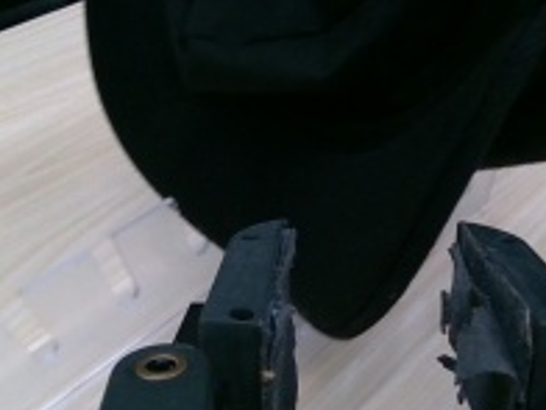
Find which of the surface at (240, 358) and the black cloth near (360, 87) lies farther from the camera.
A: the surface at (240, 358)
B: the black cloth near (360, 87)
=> B
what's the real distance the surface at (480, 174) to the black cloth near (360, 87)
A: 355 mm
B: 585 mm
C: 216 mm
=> C
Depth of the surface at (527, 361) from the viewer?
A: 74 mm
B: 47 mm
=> A
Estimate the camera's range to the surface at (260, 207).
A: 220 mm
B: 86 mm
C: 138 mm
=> A
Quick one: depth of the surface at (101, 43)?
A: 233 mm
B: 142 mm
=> A
